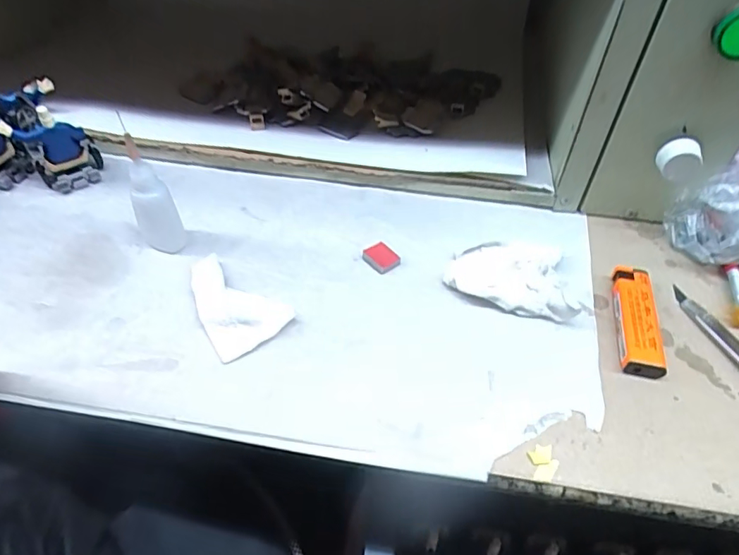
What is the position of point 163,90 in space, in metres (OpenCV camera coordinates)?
(-0.209, -0.190, 0.515)

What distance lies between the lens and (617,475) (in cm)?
26.2

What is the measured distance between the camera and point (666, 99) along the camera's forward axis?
323mm

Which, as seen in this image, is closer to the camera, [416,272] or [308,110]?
[416,272]

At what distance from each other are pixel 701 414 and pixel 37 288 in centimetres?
41.7

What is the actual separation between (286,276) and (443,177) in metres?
0.150

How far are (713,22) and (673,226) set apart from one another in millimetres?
140

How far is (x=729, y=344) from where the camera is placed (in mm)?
317

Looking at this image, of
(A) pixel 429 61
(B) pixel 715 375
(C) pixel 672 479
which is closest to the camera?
(C) pixel 672 479

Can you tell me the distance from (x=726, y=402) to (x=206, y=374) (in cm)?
30.2

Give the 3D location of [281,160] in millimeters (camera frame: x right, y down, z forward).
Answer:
(-73, -96, 418)

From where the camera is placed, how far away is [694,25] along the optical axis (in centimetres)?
29.2

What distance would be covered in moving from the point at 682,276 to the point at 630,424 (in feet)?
0.448

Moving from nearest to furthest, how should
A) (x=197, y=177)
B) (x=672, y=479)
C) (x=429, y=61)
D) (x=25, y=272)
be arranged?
1. (x=672, y=479)
2. (x=25, y=272)
3. (x=197, y=177)
4. (x=429, y=61)

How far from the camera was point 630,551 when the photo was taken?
415 millimetres

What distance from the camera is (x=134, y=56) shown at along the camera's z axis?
1.718 ft

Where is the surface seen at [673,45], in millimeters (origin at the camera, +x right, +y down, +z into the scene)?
(182, -138, 303)

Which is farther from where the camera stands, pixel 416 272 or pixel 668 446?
pixel 416 272

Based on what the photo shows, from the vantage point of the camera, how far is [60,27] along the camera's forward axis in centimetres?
56.4

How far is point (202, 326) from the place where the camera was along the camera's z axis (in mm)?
315

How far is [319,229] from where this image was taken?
383 mm

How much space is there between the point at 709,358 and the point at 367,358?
0.688 ft

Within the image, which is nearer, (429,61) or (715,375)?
(715,375)
